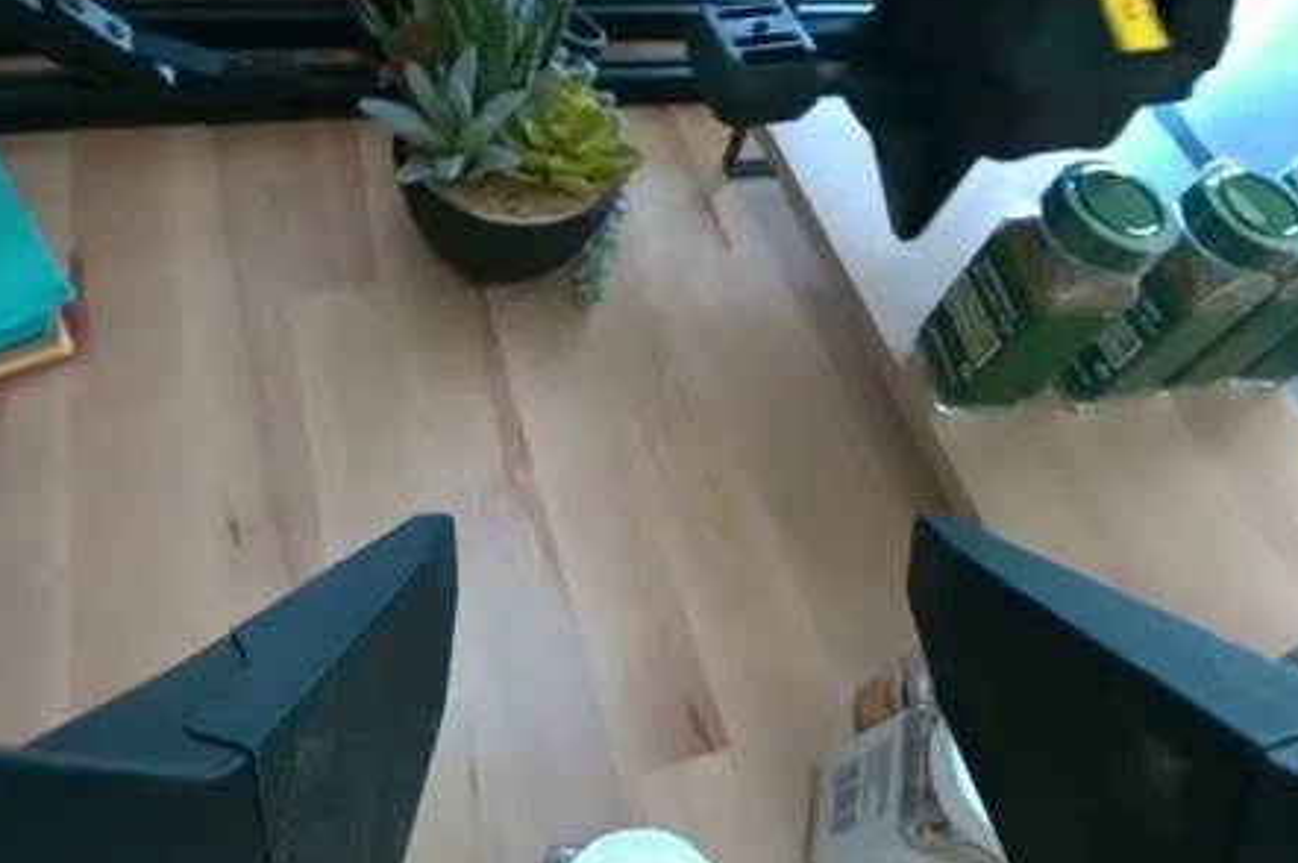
the green-capped jar at <1041, 289> how wide
A rough figure will do. Tell me briefly.
roughly 52 mm
What is the length of the green-capped jar at <1041, 289> at its widest or tallest, whichever is longer? A rough figure will do. Tell me briefly.
close to 111 mm
Estimate the camera's range to the green-capped jar at <1041, 289>. A rough figure will do. Tell me briefly.
Roughly 341 mm from the viewpoint.
